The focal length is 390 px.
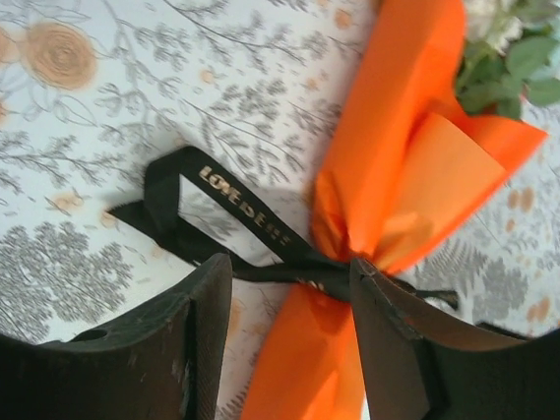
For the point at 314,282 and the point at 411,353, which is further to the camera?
the point at 314,282

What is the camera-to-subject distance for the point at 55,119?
24.6 cm

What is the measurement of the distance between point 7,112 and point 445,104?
33.6 centimetres

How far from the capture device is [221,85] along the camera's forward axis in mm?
301

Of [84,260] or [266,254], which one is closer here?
[84,260]

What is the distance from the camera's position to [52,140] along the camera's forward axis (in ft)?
0.810

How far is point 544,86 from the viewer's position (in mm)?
408

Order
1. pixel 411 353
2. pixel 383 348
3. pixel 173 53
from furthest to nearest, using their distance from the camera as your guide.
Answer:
pixel 173 53, pixel 383 348, pixel 411 353

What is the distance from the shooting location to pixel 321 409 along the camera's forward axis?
0.265 m

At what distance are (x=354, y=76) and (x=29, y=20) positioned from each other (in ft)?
0.855

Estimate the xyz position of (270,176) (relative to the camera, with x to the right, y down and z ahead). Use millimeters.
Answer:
(-8, -29, 334)

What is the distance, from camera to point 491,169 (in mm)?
309

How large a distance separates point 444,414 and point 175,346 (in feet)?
0.189

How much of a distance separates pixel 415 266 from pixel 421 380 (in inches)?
16.03

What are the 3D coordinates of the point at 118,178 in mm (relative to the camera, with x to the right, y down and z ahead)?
(-113, -22, 270)

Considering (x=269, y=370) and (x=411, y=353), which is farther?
(x=269, y=370)

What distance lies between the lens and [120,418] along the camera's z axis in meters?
0.063

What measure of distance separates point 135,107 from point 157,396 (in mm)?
234

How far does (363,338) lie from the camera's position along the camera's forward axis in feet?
0.419

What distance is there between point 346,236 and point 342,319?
7.0 centimetres

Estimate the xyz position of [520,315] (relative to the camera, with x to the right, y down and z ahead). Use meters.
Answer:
(0.388, 0.170, 0.608)

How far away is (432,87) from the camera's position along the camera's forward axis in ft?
1.099

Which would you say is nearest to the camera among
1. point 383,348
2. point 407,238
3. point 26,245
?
point 383,348
